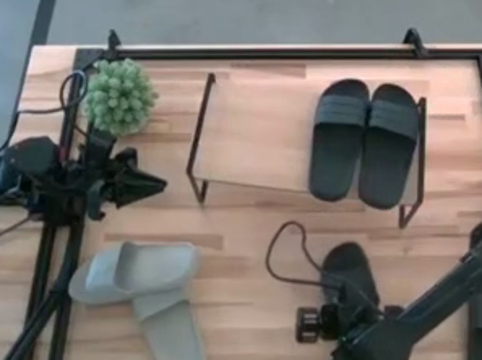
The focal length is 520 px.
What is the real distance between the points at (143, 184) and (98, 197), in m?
0.088
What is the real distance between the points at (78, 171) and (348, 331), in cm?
49.4
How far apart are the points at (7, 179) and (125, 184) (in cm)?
19.0
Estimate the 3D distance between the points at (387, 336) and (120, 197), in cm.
46.1
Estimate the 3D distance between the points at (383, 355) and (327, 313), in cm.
19.7
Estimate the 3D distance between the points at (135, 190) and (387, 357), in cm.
45.9
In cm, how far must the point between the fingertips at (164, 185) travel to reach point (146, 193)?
3.2
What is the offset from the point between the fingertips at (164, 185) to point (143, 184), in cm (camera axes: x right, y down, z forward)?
-3.0, -0.5, -2.1
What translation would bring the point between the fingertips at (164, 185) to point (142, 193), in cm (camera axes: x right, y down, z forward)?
-3.4, 1.1, -1.7
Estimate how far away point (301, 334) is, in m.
0.812
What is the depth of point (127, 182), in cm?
83.4
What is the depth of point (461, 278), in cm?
65.1
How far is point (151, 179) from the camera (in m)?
0.871
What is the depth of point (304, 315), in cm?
81.2
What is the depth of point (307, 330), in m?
0.813
